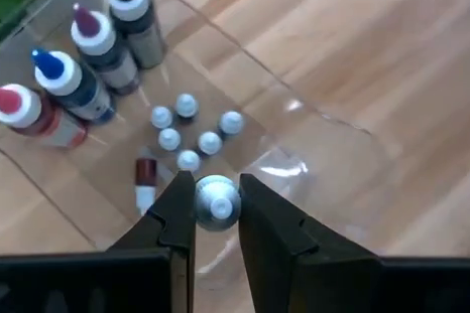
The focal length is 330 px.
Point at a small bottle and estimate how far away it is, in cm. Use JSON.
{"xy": [23, 110], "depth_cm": 21.4}
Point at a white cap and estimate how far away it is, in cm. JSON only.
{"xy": [168, 135], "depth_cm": 26.2}
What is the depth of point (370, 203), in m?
0.29
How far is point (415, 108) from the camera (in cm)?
30.8
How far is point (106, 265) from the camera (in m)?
0.04
